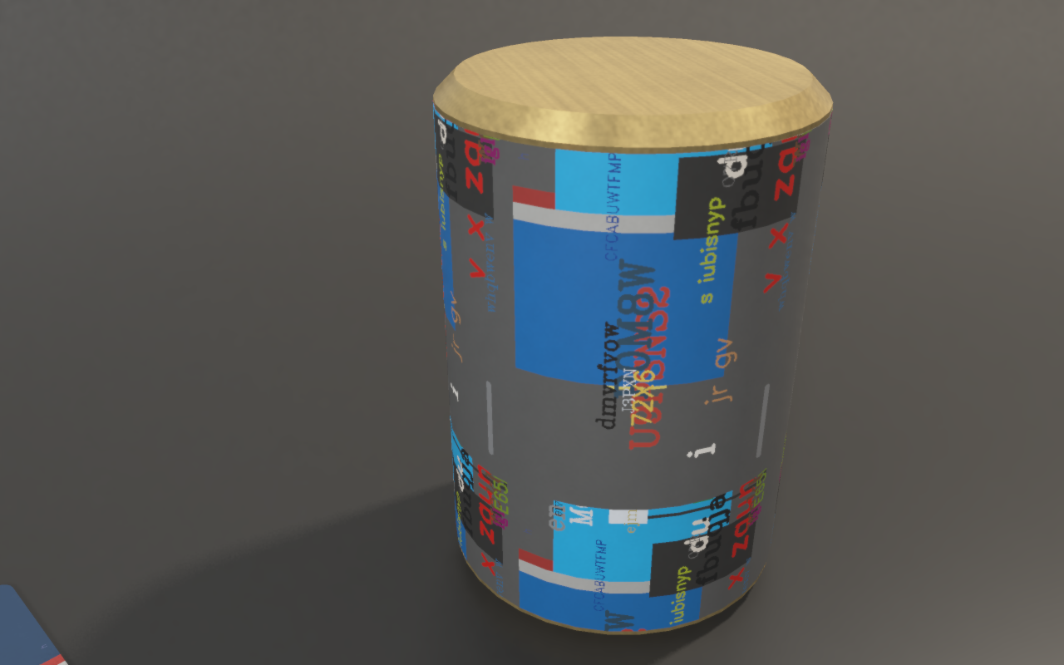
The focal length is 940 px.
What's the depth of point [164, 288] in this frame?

35.3cm

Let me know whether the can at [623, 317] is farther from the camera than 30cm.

no

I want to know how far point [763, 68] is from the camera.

17.6cm

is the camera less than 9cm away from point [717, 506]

no

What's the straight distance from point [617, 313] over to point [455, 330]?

3.9cm

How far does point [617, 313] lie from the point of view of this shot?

15.9cm

